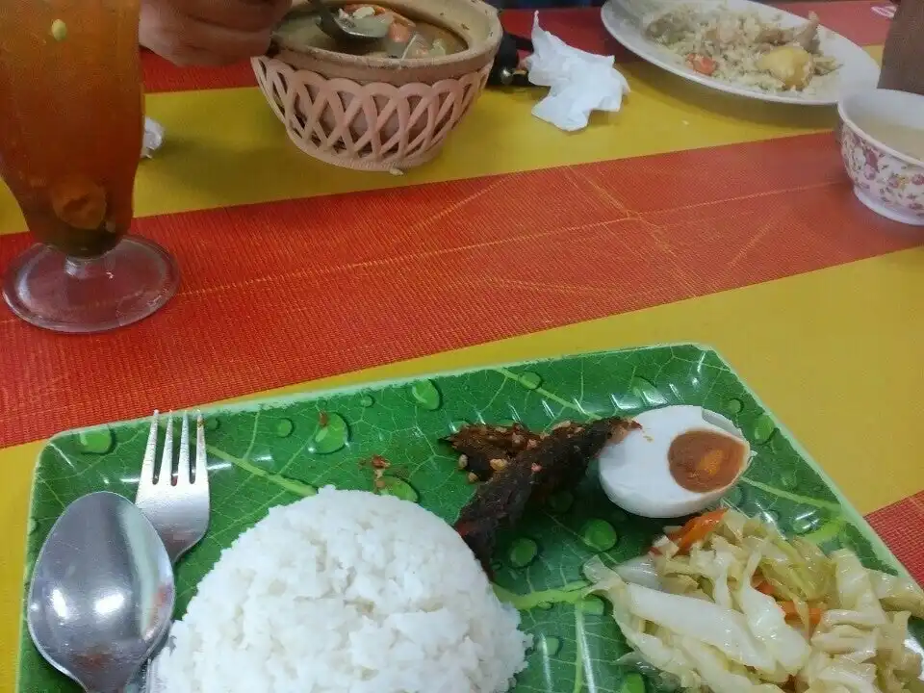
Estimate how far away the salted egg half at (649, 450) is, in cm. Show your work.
Edge pixels: (597, 459), (749, 459)
Real size ≈ 6.0 cm
Size in pixels = 749 - 597 = 152 px
Focal length ≈ 750 px
Distance = focal length × real size / size in pixels = 750 × 6.0 / 152 = 29.6 cm
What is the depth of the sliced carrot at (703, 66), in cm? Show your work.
Edge pixels: (686, 59), (717, 69)
Real size ≈ 2.8 cm
Size in pixels = √((717 - 686)² + (69 - 59)²) = 33 px
Distance = focal length × real size / size in pixels = 750 × 2.8 / 33 = 63.6 cm
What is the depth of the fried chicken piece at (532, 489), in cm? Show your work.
Edge pixels: (474, 555), (619, 416)
Real size ≈ 7.3 cm
Size in pixels = √((619 - 474)² + (555 - 416)²) = 201 px
Distance = focal length × real size / size in pixels = 750 × 7.3 / 201 = 27.2 cm
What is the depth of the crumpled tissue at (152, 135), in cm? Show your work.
Edge pixels: (149, 117), (146, 158)
Real size ≈ 2.5 cm
Size in pixels = √((149 - 146)² + (158 - 117)²) = 41 px
Distance = focal length × real size / size in pixels = 750 × 2.5 / 41 = 45.7 cm
